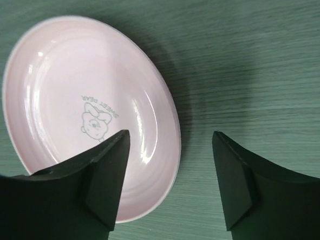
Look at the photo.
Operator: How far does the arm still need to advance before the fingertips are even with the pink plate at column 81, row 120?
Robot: That'd be 0.05 m.
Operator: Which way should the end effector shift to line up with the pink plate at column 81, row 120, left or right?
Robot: I'd say left.
